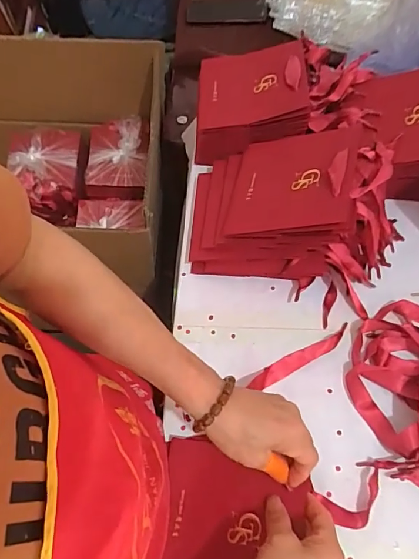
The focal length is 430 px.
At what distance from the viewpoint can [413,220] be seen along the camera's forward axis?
22.76 inches

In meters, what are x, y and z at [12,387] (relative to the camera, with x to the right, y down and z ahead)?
(-0.079, 0.043, 0.164)

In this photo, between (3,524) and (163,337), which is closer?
(3,524)

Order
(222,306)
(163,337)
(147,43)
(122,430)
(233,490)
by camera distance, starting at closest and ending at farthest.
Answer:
(122,430)
(163,337)
(233,490)
(222,306)
(147,43)

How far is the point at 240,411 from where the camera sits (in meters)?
0.33

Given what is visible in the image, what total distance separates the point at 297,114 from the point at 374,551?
1.584ft

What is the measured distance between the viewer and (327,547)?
0.31 meters

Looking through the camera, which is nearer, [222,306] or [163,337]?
[163,337]

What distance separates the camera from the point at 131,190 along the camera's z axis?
866 mm

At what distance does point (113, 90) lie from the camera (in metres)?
0.84

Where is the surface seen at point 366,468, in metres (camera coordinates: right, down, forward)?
(0.157, 0.188, 0.418)

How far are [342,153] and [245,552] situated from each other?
0.41m

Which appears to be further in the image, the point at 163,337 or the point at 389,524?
the point at 389,524

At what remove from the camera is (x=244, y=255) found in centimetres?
50.7

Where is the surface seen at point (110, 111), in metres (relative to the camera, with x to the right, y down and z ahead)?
(-0.202, -0.337, 0.893)

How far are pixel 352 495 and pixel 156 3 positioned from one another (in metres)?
1.48

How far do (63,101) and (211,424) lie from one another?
77.5 centimetres

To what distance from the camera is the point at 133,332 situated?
1.080ft

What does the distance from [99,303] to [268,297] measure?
249 mm

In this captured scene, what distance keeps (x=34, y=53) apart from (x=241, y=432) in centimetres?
76.5

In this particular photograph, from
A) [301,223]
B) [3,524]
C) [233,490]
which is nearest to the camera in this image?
[3,524]

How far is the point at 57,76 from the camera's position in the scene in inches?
32.39

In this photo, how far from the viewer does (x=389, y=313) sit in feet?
1.61
